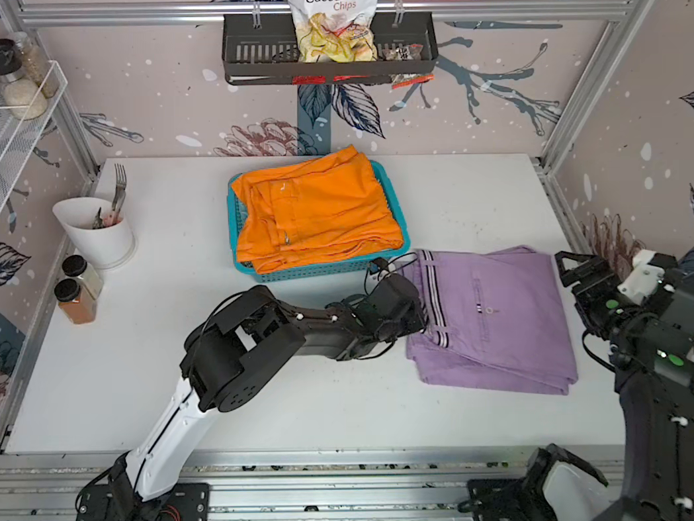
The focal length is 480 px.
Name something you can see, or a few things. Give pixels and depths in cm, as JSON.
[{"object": "white utensil holder cup", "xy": [112, 246], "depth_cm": 99.0}, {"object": "black lid spice jar", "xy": [2, 56], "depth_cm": 79.5}, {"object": "glass jar on shelf", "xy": [34, 63], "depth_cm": 86.6}]
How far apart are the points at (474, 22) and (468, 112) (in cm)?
24.2
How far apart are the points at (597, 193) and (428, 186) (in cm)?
37.4
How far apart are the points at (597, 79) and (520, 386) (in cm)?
67.8
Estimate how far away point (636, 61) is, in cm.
100.5
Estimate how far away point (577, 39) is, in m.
1.047
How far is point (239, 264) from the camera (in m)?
0.923
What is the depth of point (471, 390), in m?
0.869
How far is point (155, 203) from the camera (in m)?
1.161
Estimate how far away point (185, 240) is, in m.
1.089
